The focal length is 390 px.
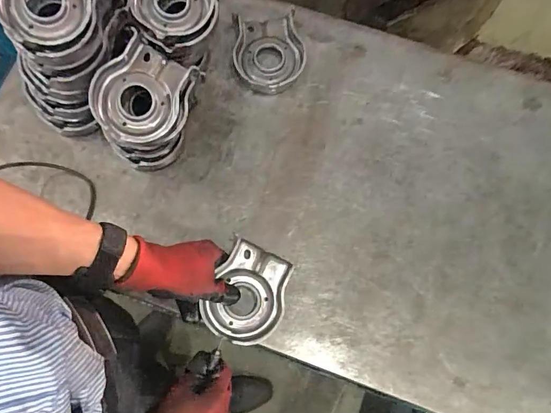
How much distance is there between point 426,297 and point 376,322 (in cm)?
7.5

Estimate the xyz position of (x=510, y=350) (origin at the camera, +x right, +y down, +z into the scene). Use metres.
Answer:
(0.293, 0.183, 0.506)

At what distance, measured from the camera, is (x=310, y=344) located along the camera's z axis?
1.582 ft

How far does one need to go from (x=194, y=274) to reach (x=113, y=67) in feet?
0.901

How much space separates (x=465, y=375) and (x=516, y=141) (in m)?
0.340

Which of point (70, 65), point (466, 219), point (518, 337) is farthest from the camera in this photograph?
point (466, 219)

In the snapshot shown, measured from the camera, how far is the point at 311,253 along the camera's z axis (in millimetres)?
526

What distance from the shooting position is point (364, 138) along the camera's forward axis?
59.8cm

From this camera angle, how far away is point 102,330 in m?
0.354

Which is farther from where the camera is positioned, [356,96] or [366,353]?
[356,96]

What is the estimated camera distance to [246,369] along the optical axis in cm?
116.6

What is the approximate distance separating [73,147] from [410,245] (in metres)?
0.495

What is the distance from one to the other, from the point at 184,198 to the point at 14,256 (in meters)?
0.267

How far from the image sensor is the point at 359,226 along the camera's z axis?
1.790 ft

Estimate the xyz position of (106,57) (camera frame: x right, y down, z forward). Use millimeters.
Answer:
(-205, -178, 482)

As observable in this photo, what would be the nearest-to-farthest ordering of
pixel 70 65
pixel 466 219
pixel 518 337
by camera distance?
pixel 70 65
pixel 518 337
pixel 466 219

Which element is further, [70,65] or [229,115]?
[229,115]

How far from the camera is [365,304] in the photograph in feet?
1.671

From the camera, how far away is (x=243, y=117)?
1.941 feet

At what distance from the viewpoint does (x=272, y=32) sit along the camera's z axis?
63.4cm

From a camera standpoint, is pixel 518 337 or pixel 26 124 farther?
pixel 26 124

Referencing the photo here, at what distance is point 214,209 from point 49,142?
267 millimetres

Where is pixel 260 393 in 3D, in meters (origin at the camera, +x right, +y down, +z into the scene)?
(-0.047, 0.563, 1.124)
